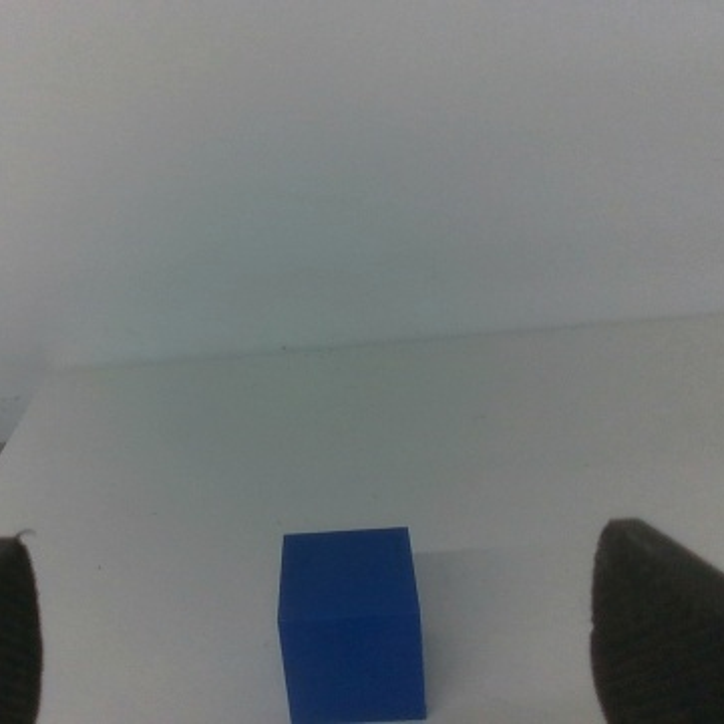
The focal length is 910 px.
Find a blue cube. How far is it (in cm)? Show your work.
Pixel: (350, 622)
Opposite edges: (278, 631), (421, 622)
Span in pixels = √((421 - 278)² + (631 - 622)²) = 143 px
True span ≈ 4.9 cm
Distance from the camera = focal length × true span / span in pixels = 910 × 4.9 / 143 = 31.2 cm
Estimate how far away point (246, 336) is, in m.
0.631
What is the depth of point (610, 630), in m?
0.113
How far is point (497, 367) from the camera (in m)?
0.586
